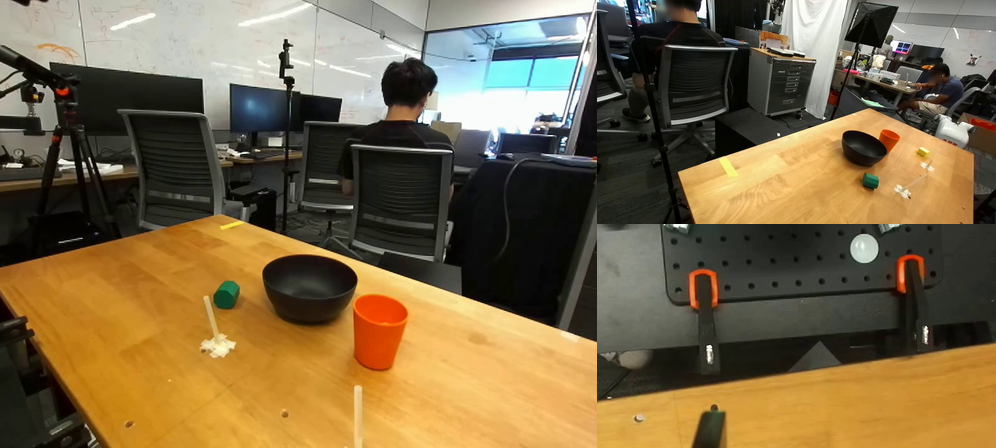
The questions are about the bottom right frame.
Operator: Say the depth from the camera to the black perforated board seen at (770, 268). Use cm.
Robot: approx. 57.7 cm
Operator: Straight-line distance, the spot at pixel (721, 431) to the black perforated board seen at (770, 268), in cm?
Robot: approx. 44.8 cm
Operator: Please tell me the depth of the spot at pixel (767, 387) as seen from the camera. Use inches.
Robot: approx. 22.7 in
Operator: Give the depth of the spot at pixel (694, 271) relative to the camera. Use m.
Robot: approx. 0.558 m
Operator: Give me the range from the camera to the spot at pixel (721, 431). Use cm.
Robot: approx. 14.0 cm
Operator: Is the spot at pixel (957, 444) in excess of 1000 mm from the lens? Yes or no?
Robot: no
